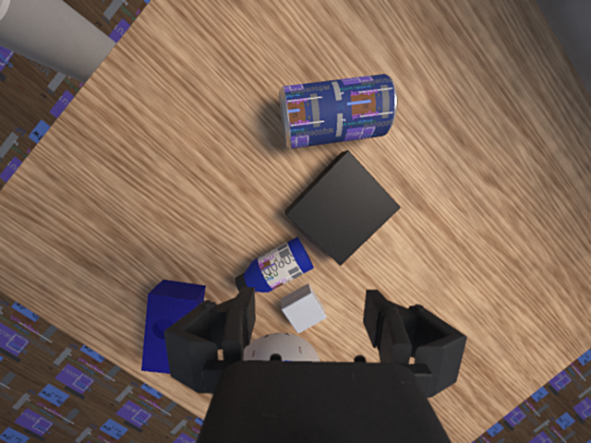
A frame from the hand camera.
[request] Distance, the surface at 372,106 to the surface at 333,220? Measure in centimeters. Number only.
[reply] 13.4
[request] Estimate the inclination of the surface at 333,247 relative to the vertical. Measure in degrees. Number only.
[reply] 90
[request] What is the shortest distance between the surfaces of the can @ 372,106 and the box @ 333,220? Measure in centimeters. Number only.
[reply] 1.0
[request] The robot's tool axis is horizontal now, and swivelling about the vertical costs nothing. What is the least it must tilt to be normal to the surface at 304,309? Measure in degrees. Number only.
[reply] 90
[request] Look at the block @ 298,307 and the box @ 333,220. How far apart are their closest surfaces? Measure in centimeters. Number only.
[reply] 5.5
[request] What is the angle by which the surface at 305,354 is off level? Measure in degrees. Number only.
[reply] 88
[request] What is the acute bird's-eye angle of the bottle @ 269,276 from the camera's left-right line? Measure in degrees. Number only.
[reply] 28
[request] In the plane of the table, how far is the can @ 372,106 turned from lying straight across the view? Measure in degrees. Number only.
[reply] 8
